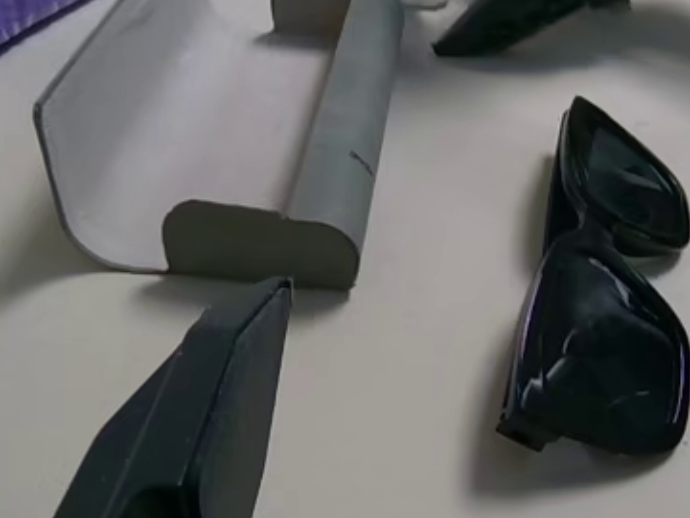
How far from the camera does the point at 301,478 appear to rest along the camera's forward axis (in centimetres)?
20.0

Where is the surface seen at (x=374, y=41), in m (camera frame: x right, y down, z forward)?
(0.012, -0.086, 0.302)

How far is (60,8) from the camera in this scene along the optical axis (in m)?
0.353

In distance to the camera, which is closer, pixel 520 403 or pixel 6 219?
pixel 520 403

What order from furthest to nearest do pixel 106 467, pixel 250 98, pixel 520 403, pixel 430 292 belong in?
pixel 250 98, pixel 430 292, pixel 520 403, pixel 106 467

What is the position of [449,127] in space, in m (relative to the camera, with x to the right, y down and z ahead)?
(0.043, -0.054, 0.309)

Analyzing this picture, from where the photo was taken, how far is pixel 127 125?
27.6 cm

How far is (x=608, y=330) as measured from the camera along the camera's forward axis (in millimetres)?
210

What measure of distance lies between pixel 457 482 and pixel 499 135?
158 millimetres

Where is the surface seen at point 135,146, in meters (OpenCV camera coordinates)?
(-0.074, -0.040, 0.281)

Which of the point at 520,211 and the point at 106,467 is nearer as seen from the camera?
the point at 106,467

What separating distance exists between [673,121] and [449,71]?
0.332ft

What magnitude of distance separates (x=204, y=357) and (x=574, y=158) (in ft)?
0.643

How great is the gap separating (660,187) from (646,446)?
0.104m

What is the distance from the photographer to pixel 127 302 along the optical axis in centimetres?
24.1

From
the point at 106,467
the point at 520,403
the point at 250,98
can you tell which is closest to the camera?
the point at 106,467

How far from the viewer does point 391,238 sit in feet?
0.864

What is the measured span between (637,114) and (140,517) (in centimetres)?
29.7

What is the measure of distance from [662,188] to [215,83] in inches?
7.24

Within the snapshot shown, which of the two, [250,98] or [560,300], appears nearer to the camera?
[560,300]

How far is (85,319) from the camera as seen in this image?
0.236m

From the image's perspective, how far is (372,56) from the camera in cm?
29.5

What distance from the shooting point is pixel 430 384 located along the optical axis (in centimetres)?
22.0
